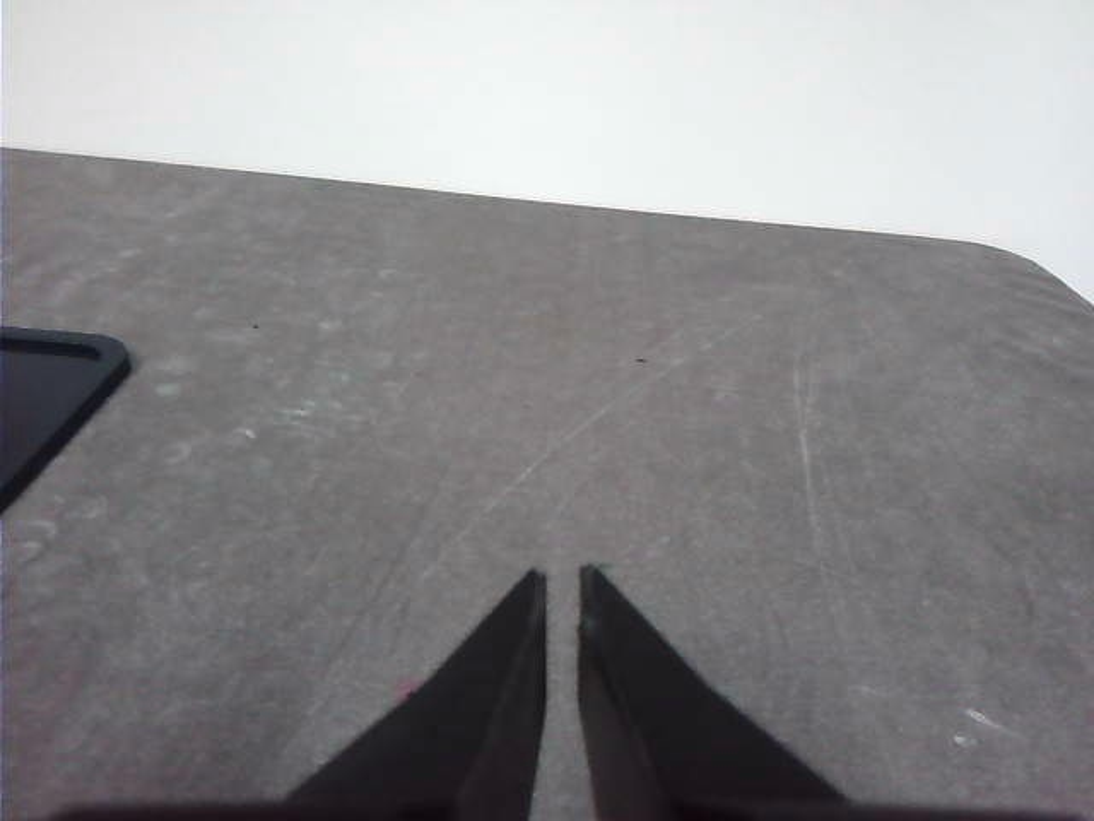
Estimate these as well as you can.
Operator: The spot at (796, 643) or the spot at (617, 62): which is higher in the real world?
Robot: spot at (617, 62)
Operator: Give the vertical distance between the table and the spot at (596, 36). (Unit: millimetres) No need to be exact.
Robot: 140
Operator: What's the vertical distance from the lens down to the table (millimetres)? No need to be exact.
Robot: 215
